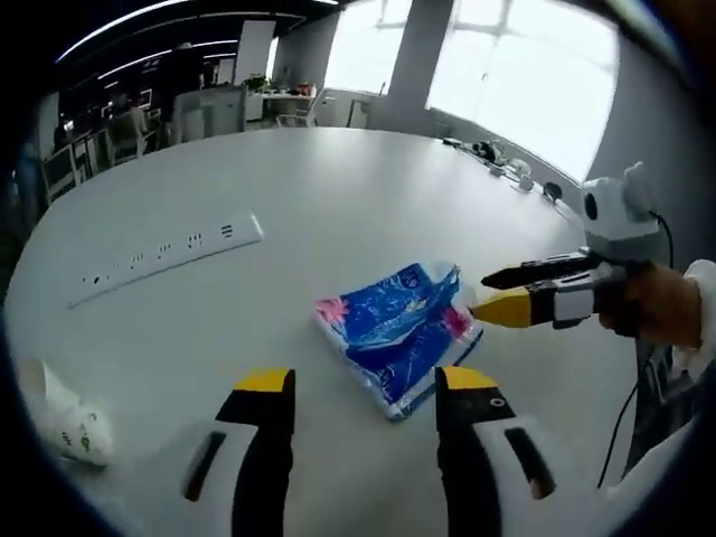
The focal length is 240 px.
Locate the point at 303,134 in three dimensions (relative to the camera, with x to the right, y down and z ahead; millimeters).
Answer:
(-195, -410, 640)

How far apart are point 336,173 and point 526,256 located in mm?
384

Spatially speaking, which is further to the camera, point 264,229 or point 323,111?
point 323,111

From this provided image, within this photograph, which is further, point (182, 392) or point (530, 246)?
point (530, 246)

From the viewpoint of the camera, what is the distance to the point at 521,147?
4.963 feet

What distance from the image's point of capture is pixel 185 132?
821 mm

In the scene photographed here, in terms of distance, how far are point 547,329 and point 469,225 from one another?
0.725 feet

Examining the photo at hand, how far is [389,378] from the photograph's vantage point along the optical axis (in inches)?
6.12

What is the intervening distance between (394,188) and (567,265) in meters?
0.329

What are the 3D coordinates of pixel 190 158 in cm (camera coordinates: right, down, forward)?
(-42.3, -26.0, 40.8)

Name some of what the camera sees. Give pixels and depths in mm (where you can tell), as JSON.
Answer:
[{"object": "blue tissue pack", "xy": [398, 335], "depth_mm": 162}, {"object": "white power strip", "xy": [167, 256], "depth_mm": 196}, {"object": "crumpled white cup", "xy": [62, 421]}, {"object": "white desk", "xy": [336, 191], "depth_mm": 366}]

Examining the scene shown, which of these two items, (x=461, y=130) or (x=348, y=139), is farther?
(x=461, y=130)

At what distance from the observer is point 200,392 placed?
4.68 inches

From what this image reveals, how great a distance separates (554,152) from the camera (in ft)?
4.296

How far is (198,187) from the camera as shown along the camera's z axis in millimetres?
311

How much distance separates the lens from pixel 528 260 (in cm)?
34.8

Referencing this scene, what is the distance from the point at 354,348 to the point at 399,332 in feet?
0.125

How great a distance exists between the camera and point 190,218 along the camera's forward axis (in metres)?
0.249
